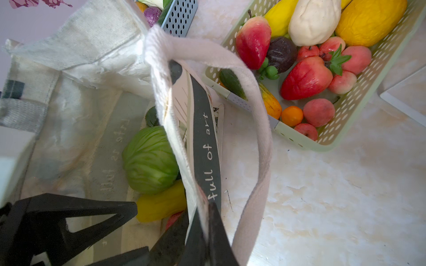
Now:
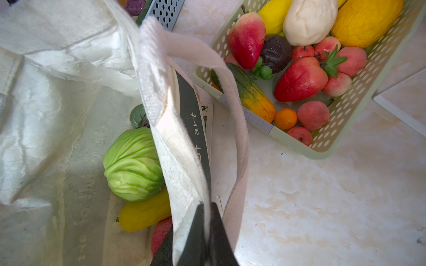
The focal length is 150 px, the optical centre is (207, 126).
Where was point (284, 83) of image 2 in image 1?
[289, 82]
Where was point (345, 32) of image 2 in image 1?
[349, 31]
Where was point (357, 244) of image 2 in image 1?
[365, 238]
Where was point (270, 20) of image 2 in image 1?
[275, 23]
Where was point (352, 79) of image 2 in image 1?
[357, 77]
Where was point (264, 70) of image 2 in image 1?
[270, 70]
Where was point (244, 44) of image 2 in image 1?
[250, 46]
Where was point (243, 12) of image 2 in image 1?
[250, 16]
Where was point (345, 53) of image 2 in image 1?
[349, 52]
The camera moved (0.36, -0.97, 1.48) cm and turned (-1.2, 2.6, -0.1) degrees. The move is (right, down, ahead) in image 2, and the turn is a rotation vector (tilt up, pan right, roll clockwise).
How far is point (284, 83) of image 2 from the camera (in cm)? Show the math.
Match in image 1: (289, 82)
Lens distortion: small
Corrected for the turn = (289, 82) rotated by (1.2, -2.6, 0.1) degrees = (281, 80)
Parallax in x = 281 - 284 = -3 px, too small to triangulate
Depth by eye ≈ 24.3 cm
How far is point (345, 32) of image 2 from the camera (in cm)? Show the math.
Match in image 1: (349, 31)
Lens distortion: small, but non-square pixels can throw off triangulation
Depth by eye ≈ 22.1 cm
